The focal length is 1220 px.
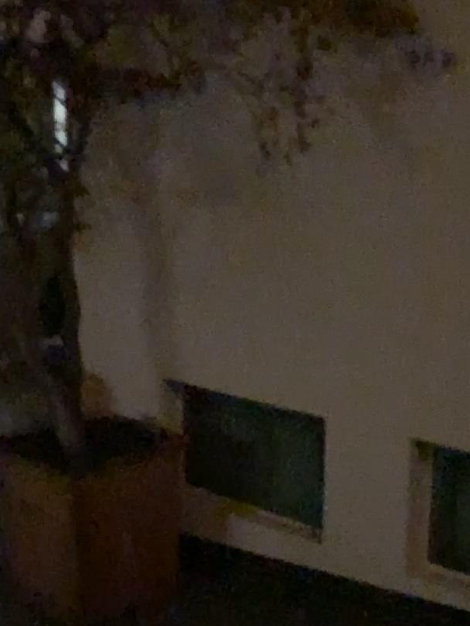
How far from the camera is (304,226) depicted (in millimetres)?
3779

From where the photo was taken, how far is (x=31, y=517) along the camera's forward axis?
12.8 ft

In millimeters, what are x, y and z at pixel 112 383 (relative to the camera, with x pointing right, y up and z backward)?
(-456, -265, -4520)

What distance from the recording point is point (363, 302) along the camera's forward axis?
3636mm

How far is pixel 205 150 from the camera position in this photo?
161 inches

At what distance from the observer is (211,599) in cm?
405

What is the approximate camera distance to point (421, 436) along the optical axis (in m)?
3.55

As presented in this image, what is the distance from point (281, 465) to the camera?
4024mm

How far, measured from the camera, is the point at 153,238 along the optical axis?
14.1ft

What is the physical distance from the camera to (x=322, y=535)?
3.91 meters
